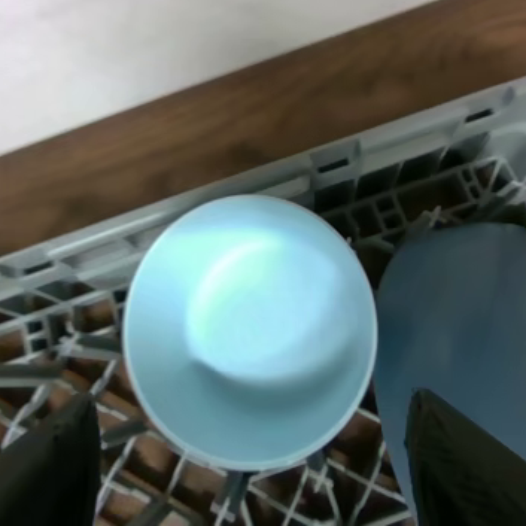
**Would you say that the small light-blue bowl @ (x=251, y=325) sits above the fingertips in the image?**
Yes.

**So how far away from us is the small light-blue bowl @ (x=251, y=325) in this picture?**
26 cm.

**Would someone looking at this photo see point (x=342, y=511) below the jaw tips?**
Yes.

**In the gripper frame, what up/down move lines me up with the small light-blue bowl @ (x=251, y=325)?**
Down 7 cm.

